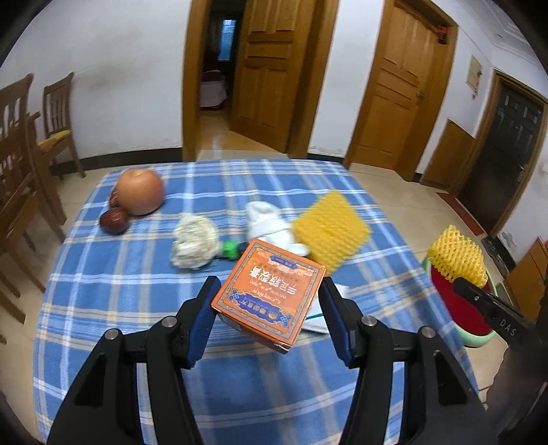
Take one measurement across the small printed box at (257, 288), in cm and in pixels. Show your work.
Real span ≈ 4.3 cm
Endpoints: (229, 274), (306, 312)
Span in the image = √((306 − 229)² + (312 − 274)²) = 86 px
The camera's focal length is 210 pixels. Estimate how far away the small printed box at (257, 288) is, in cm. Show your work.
Distance = focal length × real span ÷ span in the image = 210 × 4.3 ÷ 86 = 10.5 cm
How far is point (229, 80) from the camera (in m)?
3.03
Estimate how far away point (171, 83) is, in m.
1.06
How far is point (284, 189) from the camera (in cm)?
36.0
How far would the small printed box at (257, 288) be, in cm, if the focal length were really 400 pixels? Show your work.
Distance = focal length × real span ÷ span in the image = 400 × 4.3 ÷ 86 = 20.0 cm
